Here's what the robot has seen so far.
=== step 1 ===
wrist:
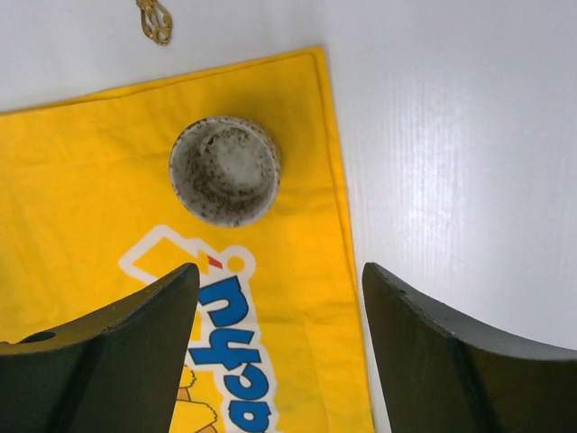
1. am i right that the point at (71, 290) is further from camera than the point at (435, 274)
Yes.
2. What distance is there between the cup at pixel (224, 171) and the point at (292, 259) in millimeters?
87
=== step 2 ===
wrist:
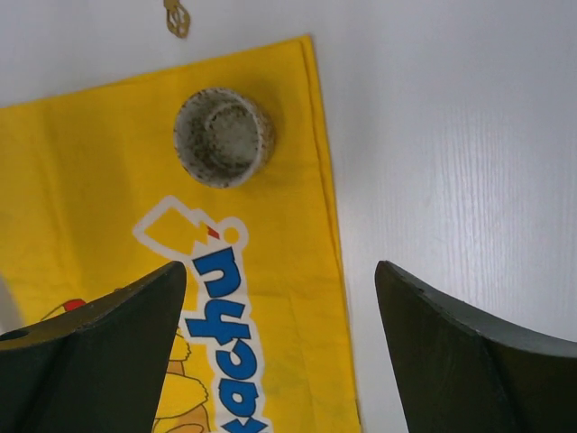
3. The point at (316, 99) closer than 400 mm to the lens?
Yes.
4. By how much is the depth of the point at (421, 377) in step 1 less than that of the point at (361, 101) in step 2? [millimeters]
175
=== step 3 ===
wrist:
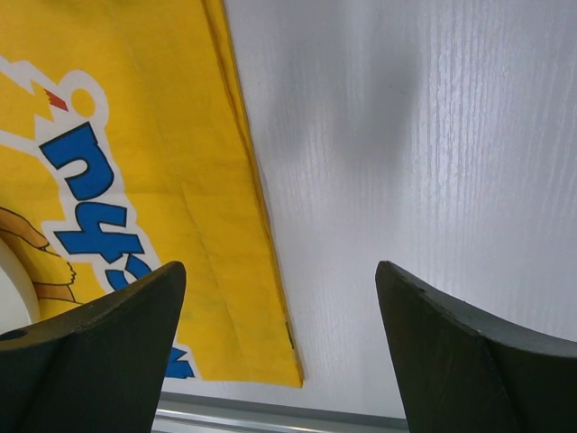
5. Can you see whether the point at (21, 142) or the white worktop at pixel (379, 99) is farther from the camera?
point at (21, 142)
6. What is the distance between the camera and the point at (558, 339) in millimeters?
71
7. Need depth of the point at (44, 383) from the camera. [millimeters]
62
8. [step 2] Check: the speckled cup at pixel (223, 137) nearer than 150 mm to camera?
No.
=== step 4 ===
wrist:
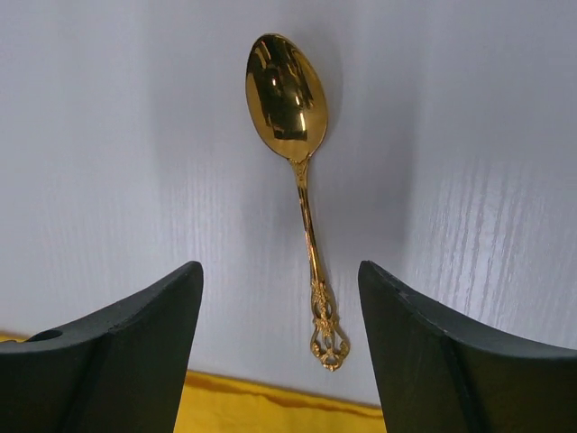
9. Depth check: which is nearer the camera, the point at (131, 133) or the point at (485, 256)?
point at (485, 256)
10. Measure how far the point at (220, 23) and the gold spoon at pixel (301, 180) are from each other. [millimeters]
80
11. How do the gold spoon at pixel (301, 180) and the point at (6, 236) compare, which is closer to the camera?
gold spoon at pixel (301, 180)
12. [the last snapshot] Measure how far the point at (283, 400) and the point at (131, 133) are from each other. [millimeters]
171
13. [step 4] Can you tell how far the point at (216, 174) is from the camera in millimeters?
179
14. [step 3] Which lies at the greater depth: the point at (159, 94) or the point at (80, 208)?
point at (80, 208)
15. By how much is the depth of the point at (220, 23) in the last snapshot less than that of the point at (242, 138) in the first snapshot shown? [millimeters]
86
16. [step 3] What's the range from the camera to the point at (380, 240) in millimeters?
209
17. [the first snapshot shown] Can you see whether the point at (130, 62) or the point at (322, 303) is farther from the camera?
point at (322, 303)
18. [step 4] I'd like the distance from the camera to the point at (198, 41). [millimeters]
164
